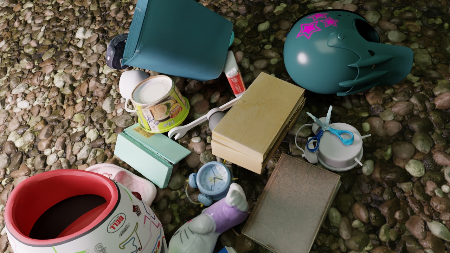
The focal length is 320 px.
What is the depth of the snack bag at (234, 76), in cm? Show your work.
Edge pixels: (228, 51), (243, 94)
Real size parallel to the image plane ≈ 11.9 cm
Size in the image = √((243 − 228)² + (94 − 51)²) = 46 px
Distance from the camera = focal length × real size ÷ size in the image = 320 × 11.9 ÷ 46 = 82.8 cm
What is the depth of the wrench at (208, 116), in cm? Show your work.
Edge pixels: (167, 134), (240, 97)
Real size parallel to the image plane ≈ 21.7 cm
Size in the image = √((240 − 167)² + (134 − 97)²) = 82 px
Distance from the camera = focal length × real size ÷ size in the image = 320 × 21.7 ÷ 82 = 84.7 cm
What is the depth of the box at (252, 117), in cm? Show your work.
Edge pixels: (285, 81), (231, 162)
Real size parallel to the image plane ≈ 22.7 cm
Size in the image = √((285 − 231)² + (162 − 81)²) = 97 px
Distance from the camera = focal length × real size ÷ size in the image = 320 × 22.7 ÷ 97 = 74.9 cm
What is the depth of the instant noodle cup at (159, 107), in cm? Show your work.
Edge pixels: (146, 78), (172, 128)
Real size parallel to the image plane ≈ 14.8 cm
Size in the image = √((172 − 146)² + (128 − 78)²) = 56 px
Distance from the camera = focal length × real size ÷ size in the image = 320 × 14.8 ÷ 56 = 84.6 cm
